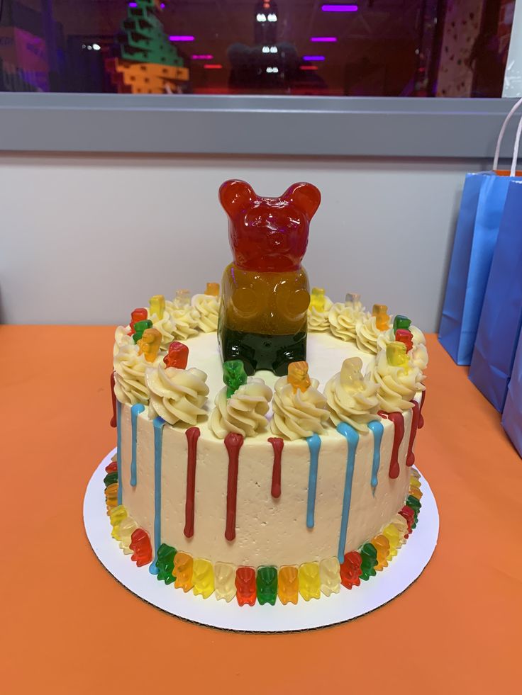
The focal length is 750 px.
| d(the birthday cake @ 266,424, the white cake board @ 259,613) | 134 mm. |
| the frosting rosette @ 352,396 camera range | 538 mm. |
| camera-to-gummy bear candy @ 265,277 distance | 595 mm. |
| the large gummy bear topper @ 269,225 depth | 579 mm. |
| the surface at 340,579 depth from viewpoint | 560 mm. |
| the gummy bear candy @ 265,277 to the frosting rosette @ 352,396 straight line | 123 mm. |
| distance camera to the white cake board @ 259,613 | 535 mm. |
